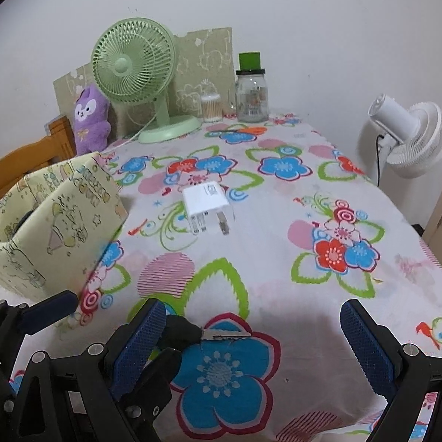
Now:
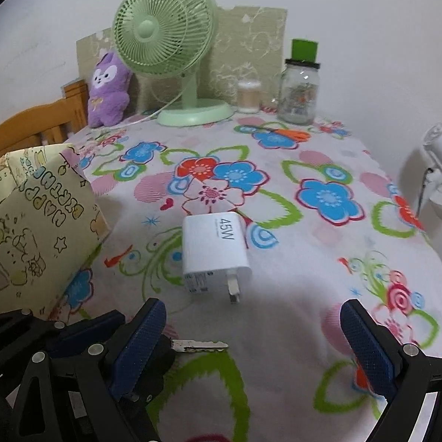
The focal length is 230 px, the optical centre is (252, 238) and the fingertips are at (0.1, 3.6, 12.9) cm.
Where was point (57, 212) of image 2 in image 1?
[94, 197]
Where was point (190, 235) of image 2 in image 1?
[188, 197]
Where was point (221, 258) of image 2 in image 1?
[212, 203]
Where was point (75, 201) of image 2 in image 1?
[104, 190]
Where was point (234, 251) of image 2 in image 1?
[219, 199]
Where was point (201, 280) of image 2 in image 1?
[201, 221]
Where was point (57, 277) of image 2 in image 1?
[95, 245]
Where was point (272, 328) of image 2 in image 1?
[252, 240]
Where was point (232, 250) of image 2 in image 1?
[218, 198]
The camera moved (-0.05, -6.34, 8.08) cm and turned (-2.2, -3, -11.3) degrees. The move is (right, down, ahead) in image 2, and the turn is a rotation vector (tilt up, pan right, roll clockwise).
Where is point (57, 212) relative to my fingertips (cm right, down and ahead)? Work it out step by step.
Match in image 1: (94, 197)
Lens distortion: too large to triangulate
Depth by eye: about 12.4 cm
Right of the camera: about -14.4 cm
Down from the camera: about -1.9 cm
Offset = (right, down, depth) - fingertips = (-14.4, -1.9, 12.4) - (0.1, 3.6, 12.9) = (-14.5, -5.5, -0.5) cm
Between the fingers? no
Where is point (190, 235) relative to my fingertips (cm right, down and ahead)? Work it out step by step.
Match in image 1: (188, 197)
Lens distortion: small
With the camera's turn undone = (188, 197) rotated by (2.2, 3, 11.3) degrees = (210, 178)
Disparity in y = 178 - 235 = -57 px
Pixels from centre = 178 - 238 = -60 px
Depth = (focal length * move down - pixels from centre * move ahead) / disparity = (230 * (-6.34) - (-60) * 8.08) / (-57) = (-1458.2 - (-484.8)) / (-57) = -973.4 / (-57) = 17.1 cm
Right of the camera: about -4.8 cm
Down from the camera: about -0.2 cm
Offset = (right, down, depth) - fingertips = (-4.8, -0.2, 17.1) - (0.1, 3.6, 12.9) = (-4.9, -3.8, 4.2) cm
Between the fingers? no
